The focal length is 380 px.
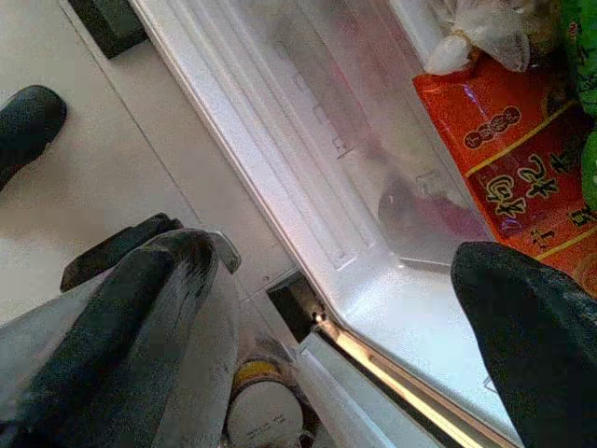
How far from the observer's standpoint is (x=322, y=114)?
537 millimetres

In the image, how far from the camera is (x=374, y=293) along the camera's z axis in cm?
57.3

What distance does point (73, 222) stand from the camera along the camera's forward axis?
0.616 metres

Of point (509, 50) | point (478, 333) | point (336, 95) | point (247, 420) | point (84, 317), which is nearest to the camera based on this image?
point (84, 317)

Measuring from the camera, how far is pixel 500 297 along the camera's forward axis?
82 millimetres

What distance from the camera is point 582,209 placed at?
26.8 centimetres

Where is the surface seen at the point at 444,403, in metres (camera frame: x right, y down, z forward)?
(0.124, 0.155, 0.319)

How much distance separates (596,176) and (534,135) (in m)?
0.051

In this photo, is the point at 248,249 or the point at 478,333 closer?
the point at 478,333

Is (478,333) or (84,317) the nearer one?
(84,317)

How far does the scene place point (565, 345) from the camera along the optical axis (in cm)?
6.4

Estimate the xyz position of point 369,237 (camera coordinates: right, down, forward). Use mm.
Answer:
(111, 27, 586)

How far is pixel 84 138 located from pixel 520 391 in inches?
27.02

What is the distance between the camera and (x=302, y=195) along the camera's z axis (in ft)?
1.885

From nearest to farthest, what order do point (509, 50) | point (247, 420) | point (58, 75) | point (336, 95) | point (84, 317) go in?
point (84, 317)
point (509, 50)
point (247, 420)
point (336, 95)
point (58, 75)

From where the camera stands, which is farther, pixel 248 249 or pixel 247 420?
pixel 248 249

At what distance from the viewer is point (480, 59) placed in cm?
27.2

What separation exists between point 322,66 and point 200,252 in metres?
0.472

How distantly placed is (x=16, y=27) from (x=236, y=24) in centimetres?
36.6

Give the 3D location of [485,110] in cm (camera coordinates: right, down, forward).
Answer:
(13.9, -8.1, 27.9)

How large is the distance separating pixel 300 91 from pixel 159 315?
0.506m

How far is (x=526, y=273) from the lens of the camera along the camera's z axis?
74 mm

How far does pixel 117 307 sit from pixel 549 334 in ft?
0.245
